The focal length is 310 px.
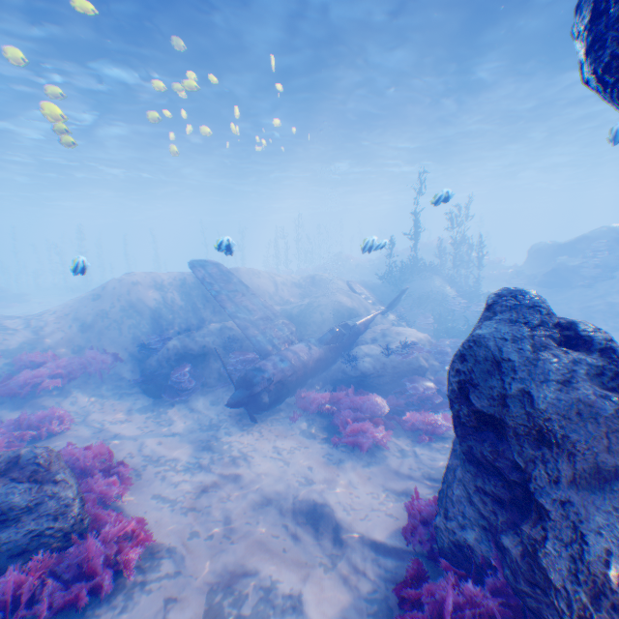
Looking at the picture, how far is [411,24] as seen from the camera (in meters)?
12.2

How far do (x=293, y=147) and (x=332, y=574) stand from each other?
28.4m

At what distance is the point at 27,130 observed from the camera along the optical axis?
812 inches

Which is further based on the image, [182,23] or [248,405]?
[182,23]

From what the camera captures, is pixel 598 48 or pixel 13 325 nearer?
pixel 598 48

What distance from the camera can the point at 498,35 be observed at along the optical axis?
43.0ft

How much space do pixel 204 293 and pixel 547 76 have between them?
21565 millimetres

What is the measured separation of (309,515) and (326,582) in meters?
1.51

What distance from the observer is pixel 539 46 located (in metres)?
14.0

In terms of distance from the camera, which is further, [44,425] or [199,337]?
[199,337]

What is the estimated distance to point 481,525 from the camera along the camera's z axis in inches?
157

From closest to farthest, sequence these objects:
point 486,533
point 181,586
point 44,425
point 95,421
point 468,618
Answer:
1. point 468,618
2. point 486,533
3. point 181,586
4. point 44,425
5. point 95,421

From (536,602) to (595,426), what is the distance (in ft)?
6.29

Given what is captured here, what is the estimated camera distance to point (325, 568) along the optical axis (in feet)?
14.5

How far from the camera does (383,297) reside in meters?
19.2

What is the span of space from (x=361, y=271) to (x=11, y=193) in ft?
152

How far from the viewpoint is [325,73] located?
50.8 ft

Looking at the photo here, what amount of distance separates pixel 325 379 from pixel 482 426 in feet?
27.0

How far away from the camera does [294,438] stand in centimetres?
838

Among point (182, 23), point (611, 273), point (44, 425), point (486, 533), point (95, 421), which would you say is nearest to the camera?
point (486, 533)

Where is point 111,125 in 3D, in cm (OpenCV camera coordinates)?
(-1306, -1217, 2044)

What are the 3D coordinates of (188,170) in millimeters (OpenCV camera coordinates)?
(-12795, -14630, 32625)

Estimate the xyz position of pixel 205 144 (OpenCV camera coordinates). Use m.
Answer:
(-8.37, -13.27, 24.91)
